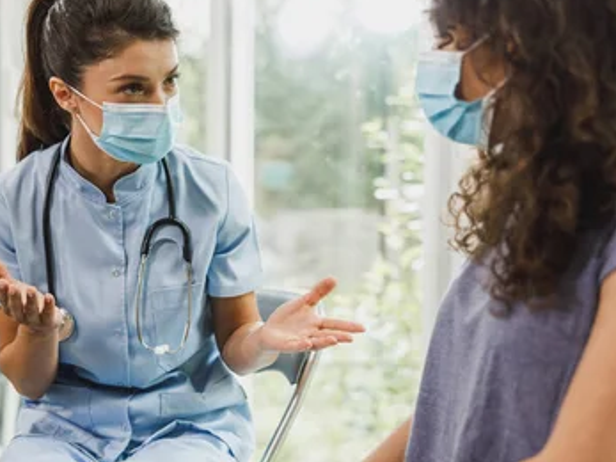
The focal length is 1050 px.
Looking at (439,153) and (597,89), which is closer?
(597,89)

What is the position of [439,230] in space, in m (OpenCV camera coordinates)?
(0.27, 0.00, 2.15)

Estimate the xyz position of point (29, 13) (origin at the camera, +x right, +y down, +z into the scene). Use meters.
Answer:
(-0.49, -0.38, 1.84)

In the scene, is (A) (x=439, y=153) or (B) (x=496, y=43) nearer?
(B) (x=496, y=43)

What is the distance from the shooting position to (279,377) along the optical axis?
3.10 m

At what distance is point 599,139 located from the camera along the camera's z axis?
1024mm

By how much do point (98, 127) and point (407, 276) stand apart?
1.08 meters

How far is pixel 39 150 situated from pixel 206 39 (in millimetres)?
1467

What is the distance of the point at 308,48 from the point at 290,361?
1.31 meters

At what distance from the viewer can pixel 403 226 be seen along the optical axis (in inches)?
102

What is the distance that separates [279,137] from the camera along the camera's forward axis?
306 cm

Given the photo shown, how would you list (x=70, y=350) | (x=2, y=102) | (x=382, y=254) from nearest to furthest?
1. (x=70, y=350)
2. (x=382, y=254)
3. (x=2, y=102)

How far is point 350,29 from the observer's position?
8.91 ft

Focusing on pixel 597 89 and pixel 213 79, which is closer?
pixel 597 89

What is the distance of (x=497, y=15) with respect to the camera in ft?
3.54

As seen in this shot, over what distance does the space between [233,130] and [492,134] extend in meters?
2.12

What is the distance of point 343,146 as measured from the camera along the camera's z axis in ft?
9.06

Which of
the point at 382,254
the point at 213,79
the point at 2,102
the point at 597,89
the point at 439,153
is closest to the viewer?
the point at 597,89

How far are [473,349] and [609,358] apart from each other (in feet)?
0.68

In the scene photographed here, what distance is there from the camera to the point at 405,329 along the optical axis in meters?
2.60

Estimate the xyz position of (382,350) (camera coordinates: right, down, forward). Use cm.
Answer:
(19, 30, 268)

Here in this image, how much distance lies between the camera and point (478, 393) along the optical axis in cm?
108

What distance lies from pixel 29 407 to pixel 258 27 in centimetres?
172
